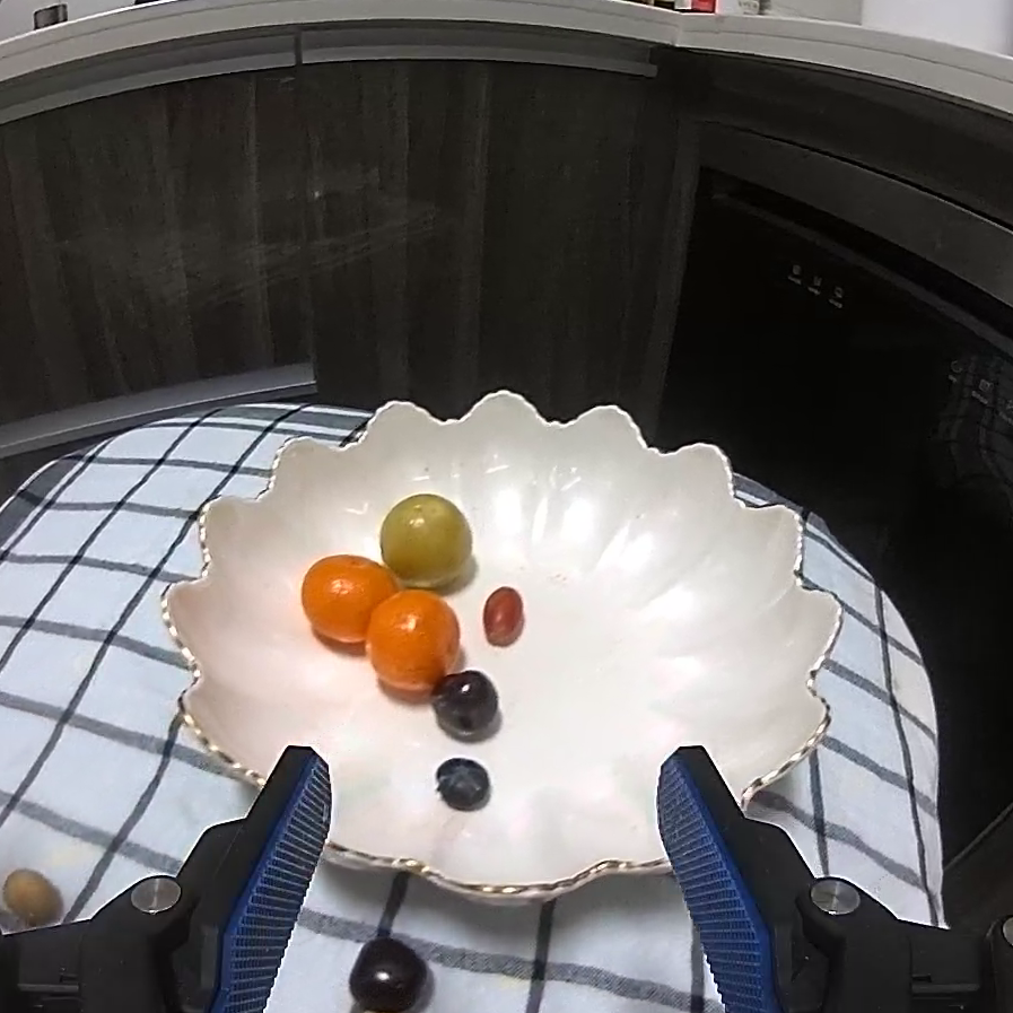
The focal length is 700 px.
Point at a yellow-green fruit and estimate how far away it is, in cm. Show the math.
Location: (425, 538)
Endpoints: (380, 543), (472, 543)
Span in pixels = 472 − 380 = 92 px
Real span ≈ 4.6 cm
Distance = focal length × real span ÷ span in pixels = 700 × 4.6 ÷ 92 = 35.0 cm
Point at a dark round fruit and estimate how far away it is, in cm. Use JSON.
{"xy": [464, 705], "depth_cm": 28.5}
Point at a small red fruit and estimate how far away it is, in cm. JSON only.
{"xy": [504, 614], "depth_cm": 33.3}
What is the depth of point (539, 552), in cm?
38.4
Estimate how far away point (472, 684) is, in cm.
28.5
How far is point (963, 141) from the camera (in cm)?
32.8
